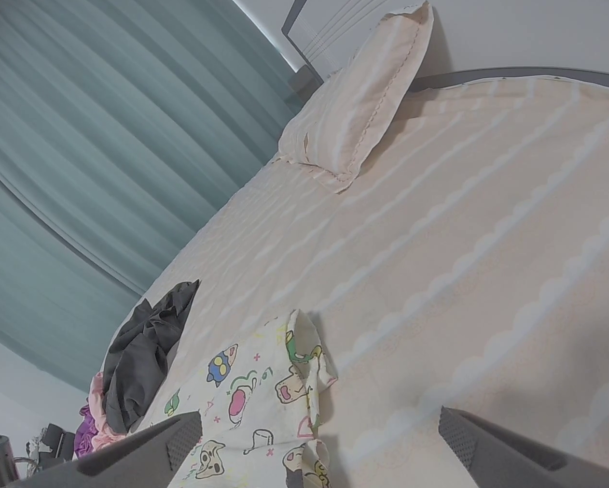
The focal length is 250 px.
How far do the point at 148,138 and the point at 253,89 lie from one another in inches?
26.46

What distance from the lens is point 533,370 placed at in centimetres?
10.6

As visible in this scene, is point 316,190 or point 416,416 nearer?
point 416,416

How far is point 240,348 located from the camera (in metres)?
0.263

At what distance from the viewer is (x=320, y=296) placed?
0.285 meters

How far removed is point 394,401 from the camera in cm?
15.0

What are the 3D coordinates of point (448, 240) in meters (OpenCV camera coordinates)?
(0.140, -0.008, 0.225)

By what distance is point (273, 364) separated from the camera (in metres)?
0.227

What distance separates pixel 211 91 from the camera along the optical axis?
133.2 cm

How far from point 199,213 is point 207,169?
11.15 inches

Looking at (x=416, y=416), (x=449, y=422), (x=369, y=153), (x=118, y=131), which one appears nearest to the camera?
(x=449, y=422)

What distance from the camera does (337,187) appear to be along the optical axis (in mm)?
462

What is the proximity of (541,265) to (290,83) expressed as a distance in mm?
1651

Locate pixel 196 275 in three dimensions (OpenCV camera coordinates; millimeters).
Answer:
(-333, 89, 734)

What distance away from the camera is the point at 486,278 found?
0.565ft

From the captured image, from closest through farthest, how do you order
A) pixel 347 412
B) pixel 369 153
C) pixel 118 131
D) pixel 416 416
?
pixel 416 416 → pixel 347 412 → pixel 369 153 → pixel 118 131

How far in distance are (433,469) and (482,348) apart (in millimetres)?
88

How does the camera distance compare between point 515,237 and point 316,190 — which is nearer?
point 515,237

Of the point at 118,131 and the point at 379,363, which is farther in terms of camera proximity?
the point at 118,131

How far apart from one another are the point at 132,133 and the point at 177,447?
171.1cm

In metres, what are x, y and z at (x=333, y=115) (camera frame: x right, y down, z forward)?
(0.057, -0.261, 0.489)

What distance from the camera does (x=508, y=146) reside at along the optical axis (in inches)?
9.93

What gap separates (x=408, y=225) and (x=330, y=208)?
0.562 ft
